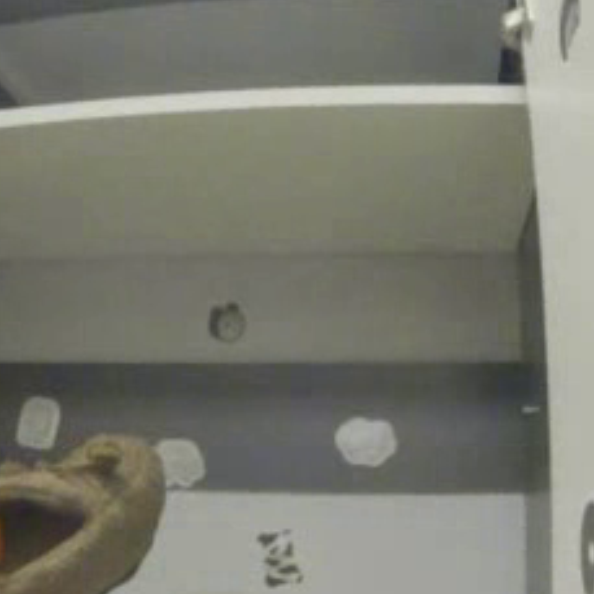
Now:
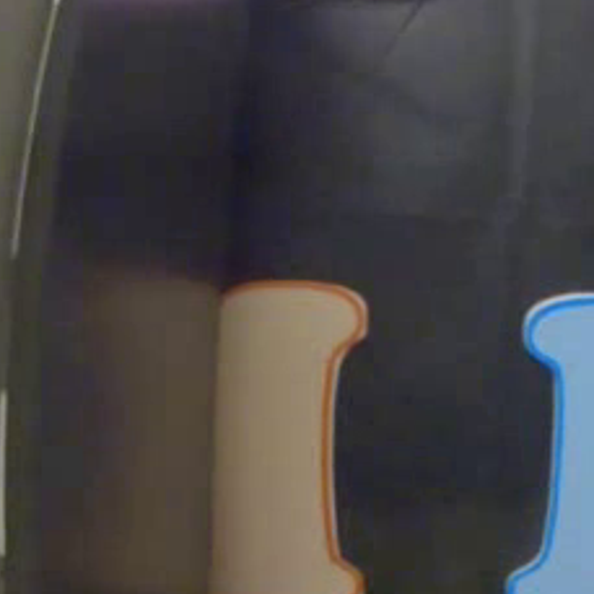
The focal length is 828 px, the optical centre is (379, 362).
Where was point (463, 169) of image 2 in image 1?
out of view
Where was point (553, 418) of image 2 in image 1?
out of view
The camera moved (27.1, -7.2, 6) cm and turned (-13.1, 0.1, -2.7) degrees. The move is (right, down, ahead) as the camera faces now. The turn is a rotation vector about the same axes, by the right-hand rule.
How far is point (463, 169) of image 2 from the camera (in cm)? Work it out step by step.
Same point in image 1: out of view, so can't triangulate
Depth ≈ 67.1 cm
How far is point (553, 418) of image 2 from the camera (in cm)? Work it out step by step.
Same point in image 1: out of view, so can't triangulate
Depth ≈ 68.8 cm
